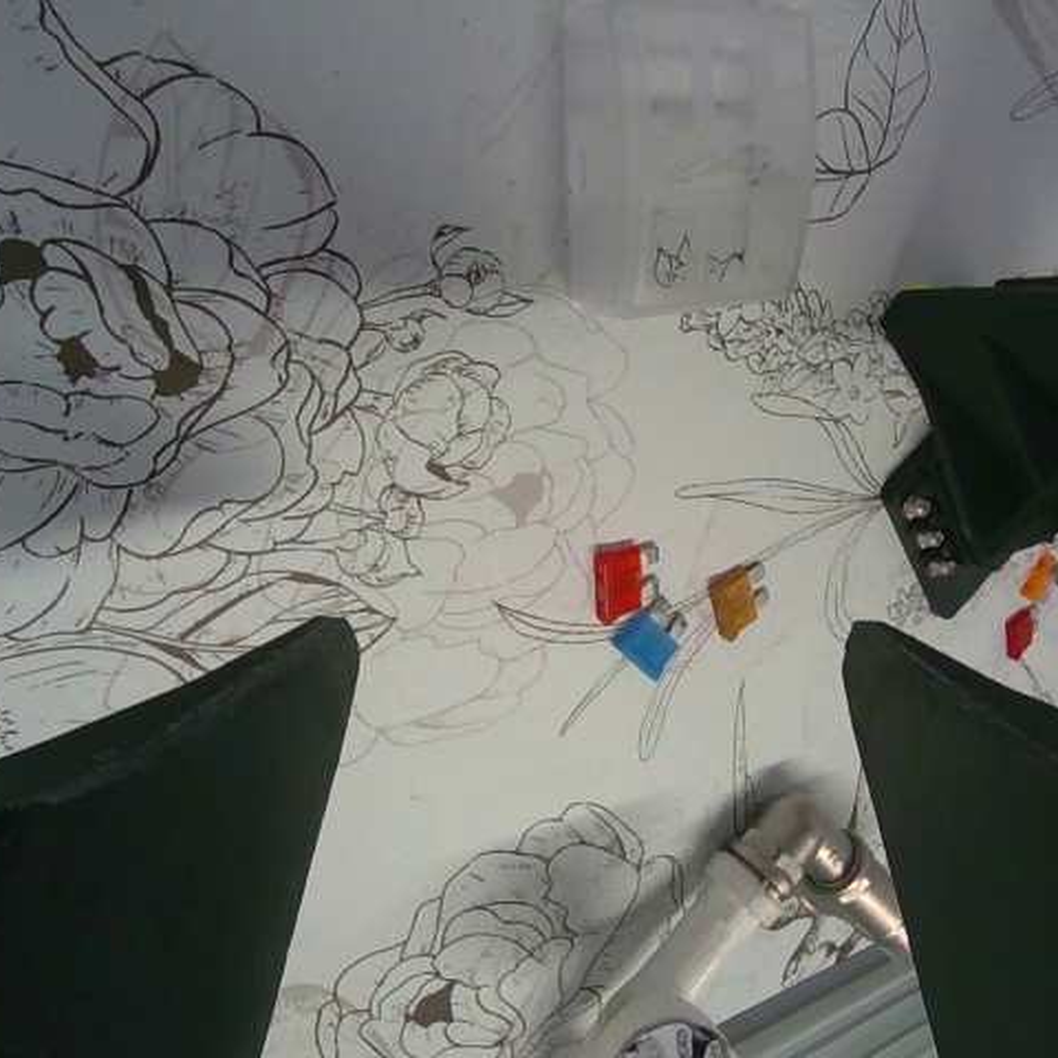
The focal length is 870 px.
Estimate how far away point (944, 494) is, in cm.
27.0
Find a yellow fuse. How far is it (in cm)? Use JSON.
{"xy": [739, 600], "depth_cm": 25.1}
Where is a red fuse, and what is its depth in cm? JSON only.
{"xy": [627, 585], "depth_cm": 22.6}
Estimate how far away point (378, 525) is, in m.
0.187
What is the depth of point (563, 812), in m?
0.247
